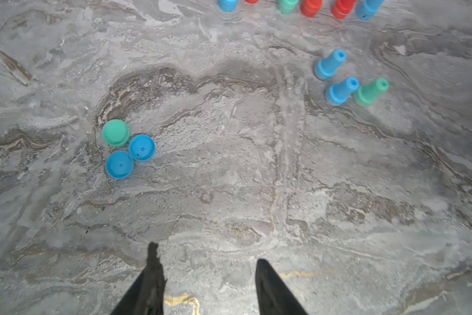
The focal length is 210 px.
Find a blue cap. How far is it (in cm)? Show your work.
Location: (119, 161)
Opposite edges: (105, 165), (133, 165)
Span in the image = 133 - 105 = 28 px
Actual span: about 2.7 cm
Depth = focal length * actual span / span in the image = 210 * 2.7 / 28 = 20.2 cm
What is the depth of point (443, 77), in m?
0.32
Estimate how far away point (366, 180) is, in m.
0.26
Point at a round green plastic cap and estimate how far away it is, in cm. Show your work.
Location: (115, 130)
Opposite edges: (102, 133), (129, 133)
Span in the image = 129 - 102 = 27 px
Actual span: about 2.6 cm
Depth = focal length * actual span / span in the image = 210 * 2.6 / 27 = 20.2 cm
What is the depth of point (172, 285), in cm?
19.8
